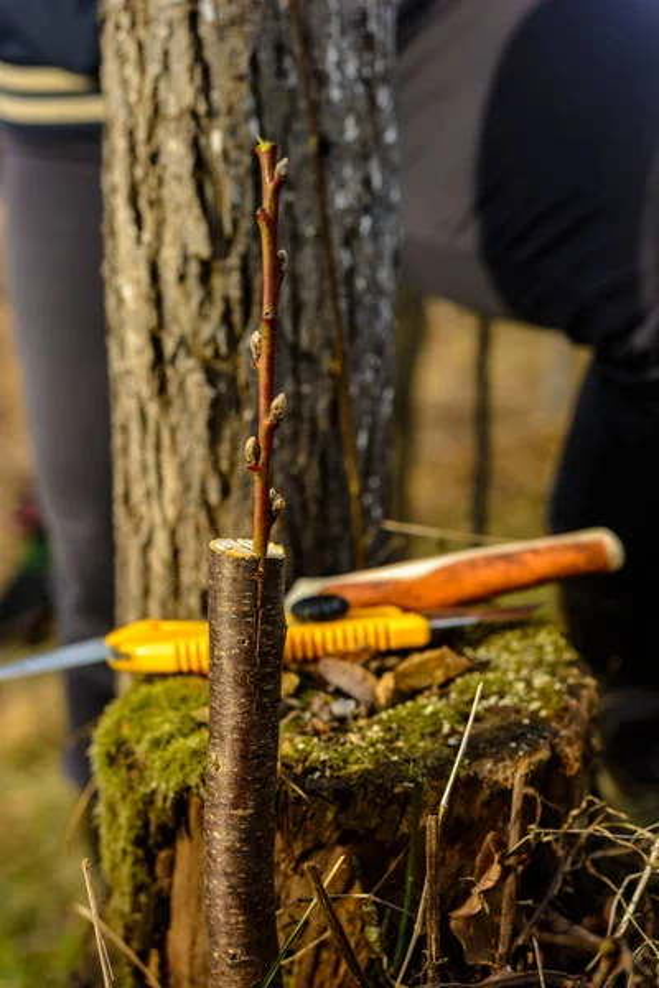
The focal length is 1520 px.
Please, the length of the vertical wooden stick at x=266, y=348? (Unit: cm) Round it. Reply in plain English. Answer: I'd put the vertical wooden stick at x=266, y=348 at 12 cm.
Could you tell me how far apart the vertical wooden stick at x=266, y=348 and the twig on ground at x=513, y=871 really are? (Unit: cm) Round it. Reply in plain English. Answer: 21 cm or so.
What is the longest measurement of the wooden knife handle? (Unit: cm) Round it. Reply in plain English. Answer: Around 13 cm long.
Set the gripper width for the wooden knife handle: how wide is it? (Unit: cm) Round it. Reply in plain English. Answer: It measures about 2 cm.
